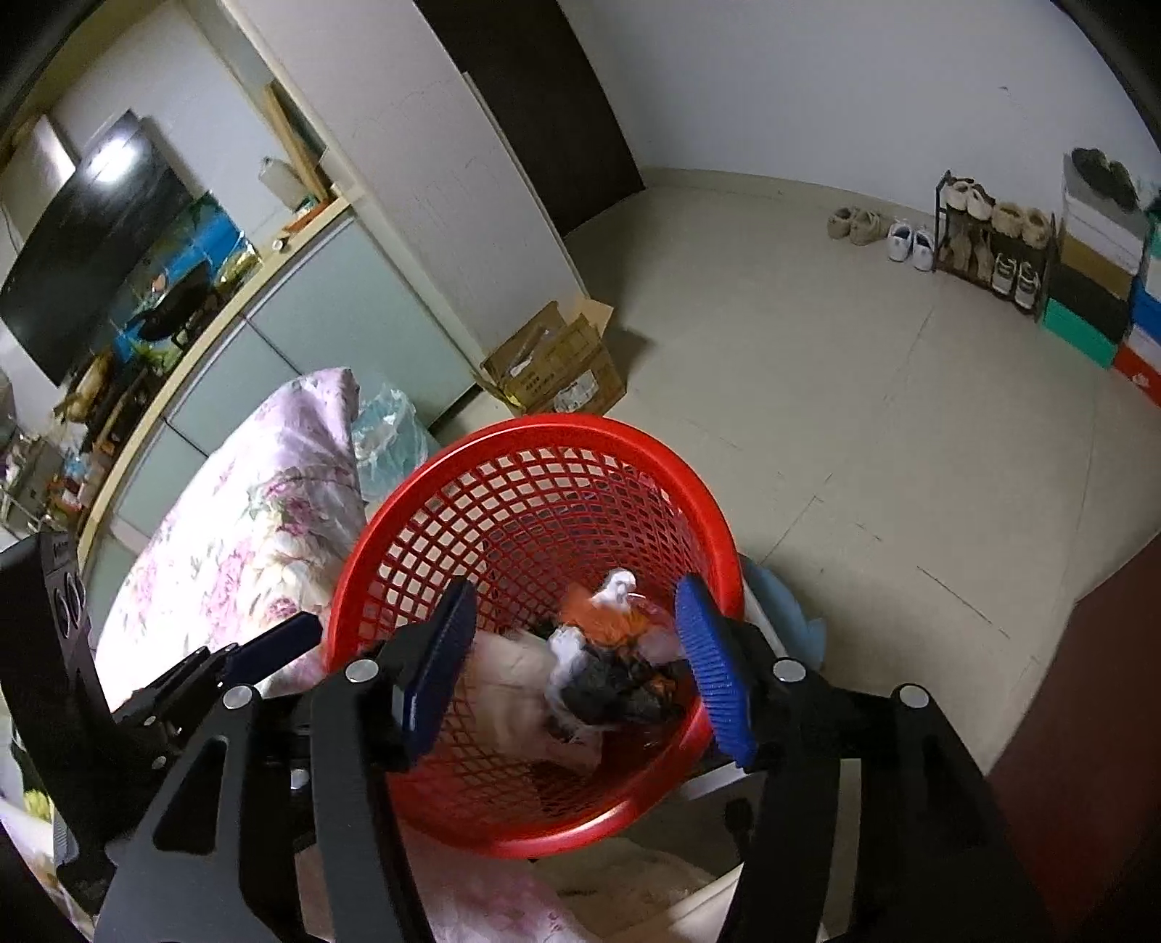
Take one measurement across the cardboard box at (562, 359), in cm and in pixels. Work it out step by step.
True size ~ 31.1 cm
Opposite edges: (481, 369), (608, 354)
Size in the image = sqrt((608 - 481)**2 + (369 - 354)**2) = 128 px
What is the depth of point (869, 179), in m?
1.08
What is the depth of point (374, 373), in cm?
115.3
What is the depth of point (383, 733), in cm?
6.3
